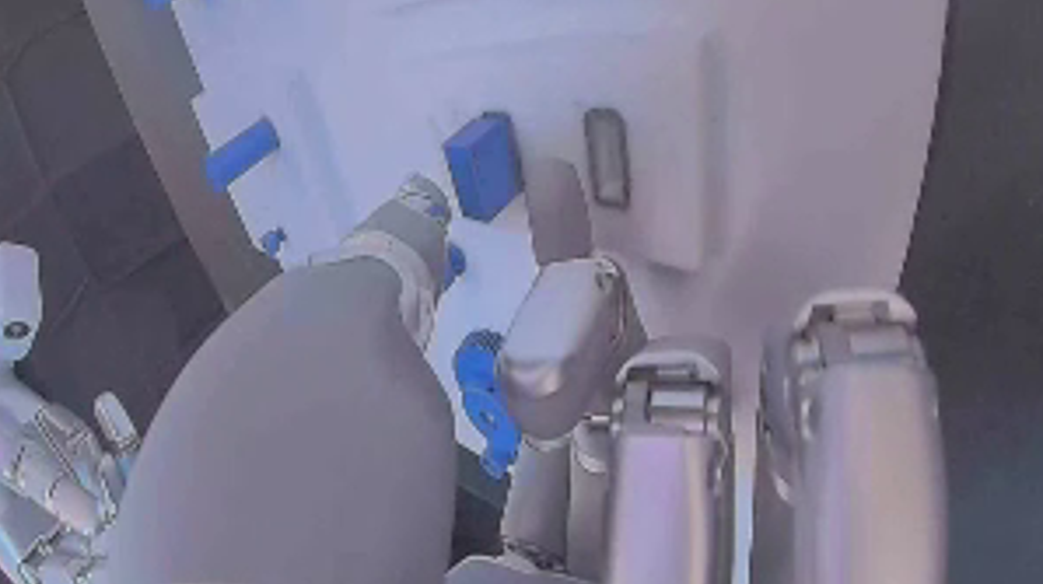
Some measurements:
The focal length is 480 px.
is the small blue block @ (481, 159) left or right of the blue cylinder in this picture?
A) left
B) right
B
How does the small blue block @ (481, 159) compare with the blue cylinder in distance from the camera? Choose farther or closer.
A) closer
B) farther
A
Does the small blue block @ (481, 159) measure less than 4 cm in width?
A) Yes
B) No
A
